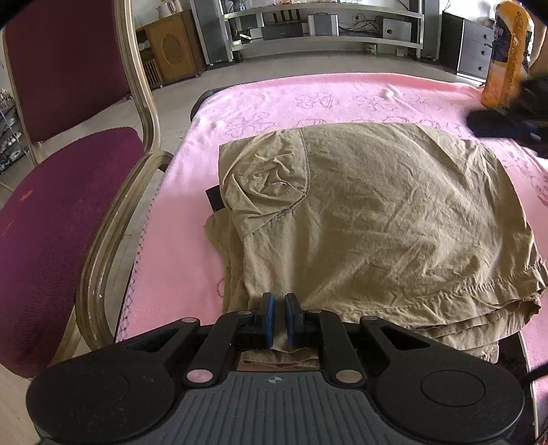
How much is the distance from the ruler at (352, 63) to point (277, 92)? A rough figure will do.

can't see any ruler

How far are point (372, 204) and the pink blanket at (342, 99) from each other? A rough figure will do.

0.28 m

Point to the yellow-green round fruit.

not in view

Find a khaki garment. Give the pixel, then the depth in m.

(376, 212), 0.16 m

